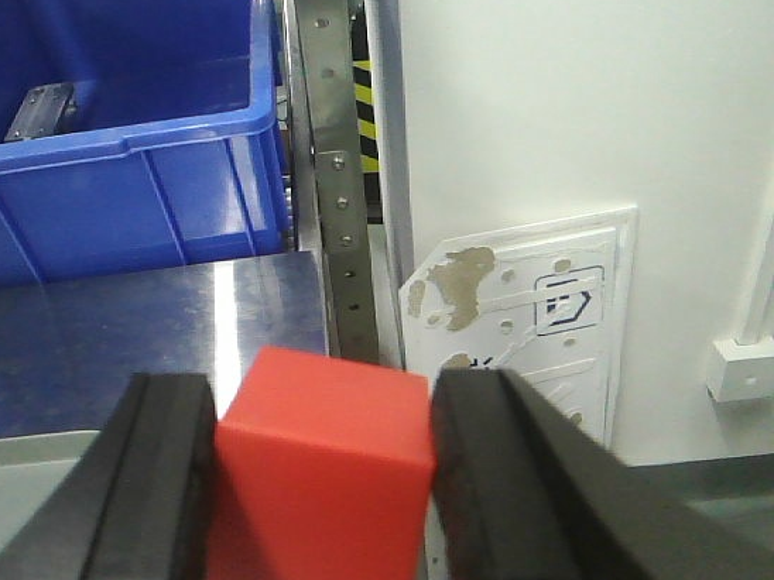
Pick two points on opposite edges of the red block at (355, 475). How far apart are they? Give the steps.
True size ≈ 2.9 cm
Edge pixels: (220, 467), (431, 481)
Apparent size = √((431 − 220)² + (481 − 467)²) = 211 px
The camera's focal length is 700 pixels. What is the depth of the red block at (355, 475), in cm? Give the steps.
Depth = focal length × true size / apparent size = 700 × 2.9 / 211 = 9.6 cm
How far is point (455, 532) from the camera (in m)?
0.09
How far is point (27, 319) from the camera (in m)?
0.58
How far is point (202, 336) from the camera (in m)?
0.54
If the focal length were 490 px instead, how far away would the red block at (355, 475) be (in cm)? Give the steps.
Depth = focal length × true size / apparent size = 490 × 2.9 / 211 = 6.7 cm
